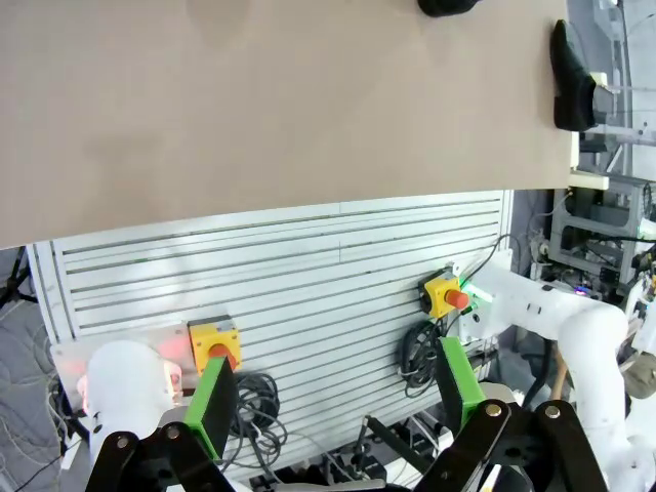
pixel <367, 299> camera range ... 29.4in
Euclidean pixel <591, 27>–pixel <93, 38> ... 155.0in
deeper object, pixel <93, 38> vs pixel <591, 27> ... pixel <591, 27>
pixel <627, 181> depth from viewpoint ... 70.4in
